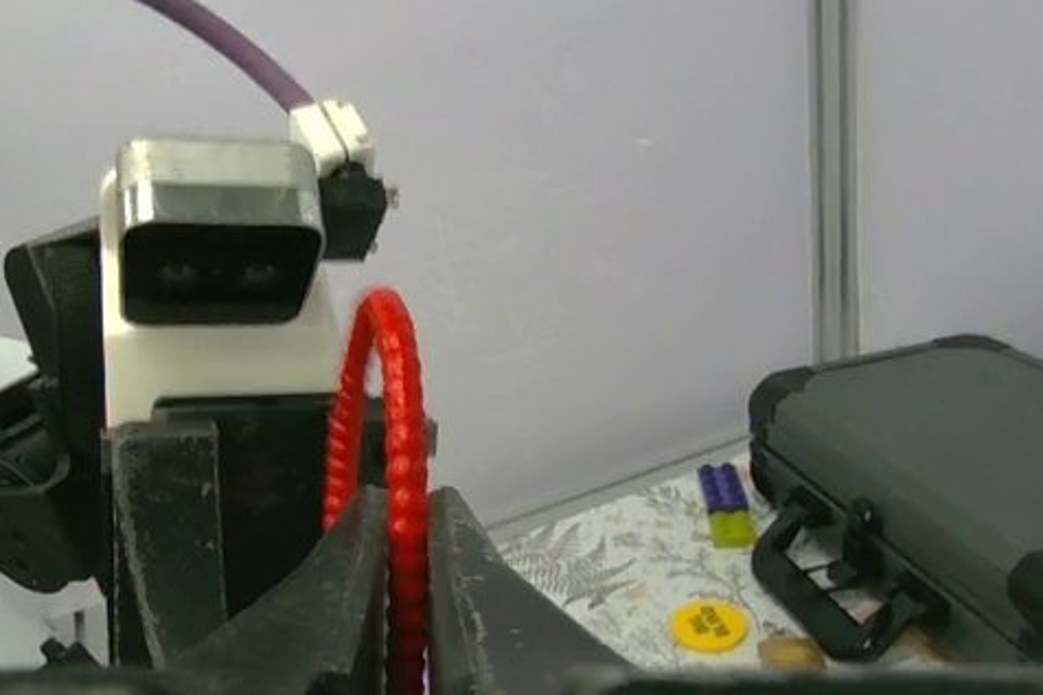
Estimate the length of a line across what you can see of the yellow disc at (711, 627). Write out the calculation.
Real span ≈ 4.8 cm
Opposite edges: (671, 627), (746, 627)
Span in pixels = 746 - 671 = 75 px
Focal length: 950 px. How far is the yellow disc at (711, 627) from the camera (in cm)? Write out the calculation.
Distance from the camera = focal length * real span / span in pixels = 950 * 4.8 / 75 = 60.8 cm
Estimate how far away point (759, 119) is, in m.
0.869
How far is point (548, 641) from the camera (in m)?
0.086
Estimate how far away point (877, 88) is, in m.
0.834
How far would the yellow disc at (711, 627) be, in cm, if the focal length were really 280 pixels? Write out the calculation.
Distance from the camera = focal length * real span / span in pixels = 280 * 4.8 / 75 = 17.9 cm
